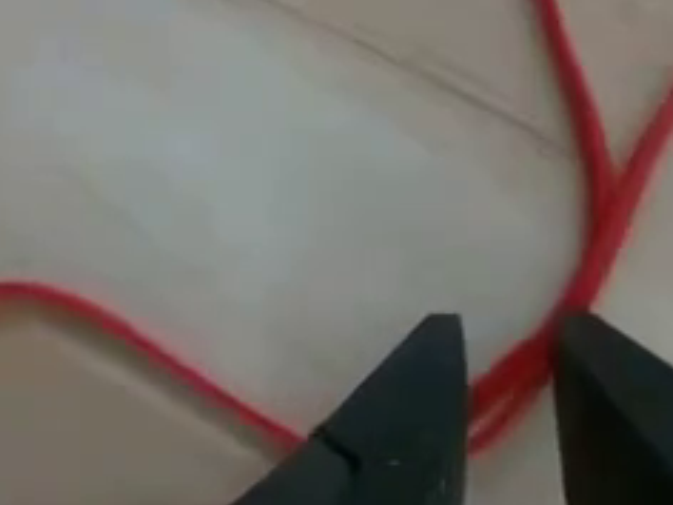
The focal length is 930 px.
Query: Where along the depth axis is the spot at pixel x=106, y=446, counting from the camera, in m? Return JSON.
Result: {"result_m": 0.117}
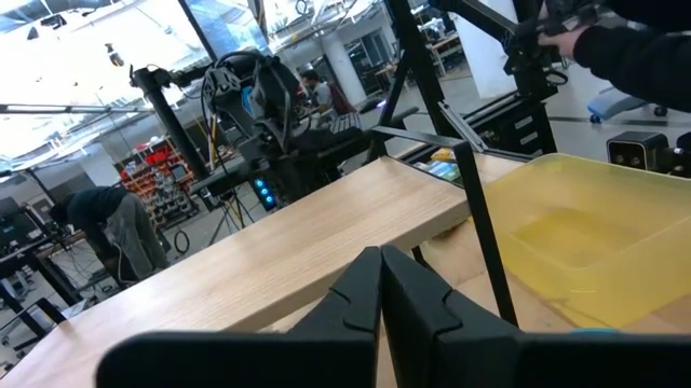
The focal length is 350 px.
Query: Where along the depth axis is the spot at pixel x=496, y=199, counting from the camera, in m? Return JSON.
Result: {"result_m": 0.403}
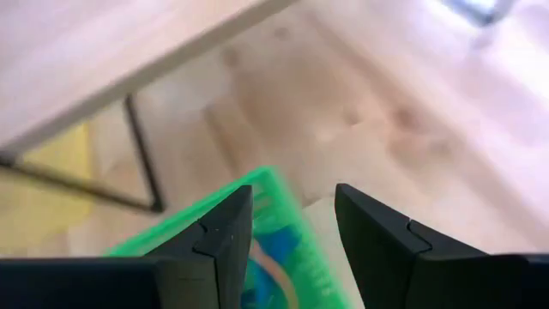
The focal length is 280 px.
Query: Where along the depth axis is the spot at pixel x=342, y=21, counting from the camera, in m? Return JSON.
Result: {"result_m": 0.321}
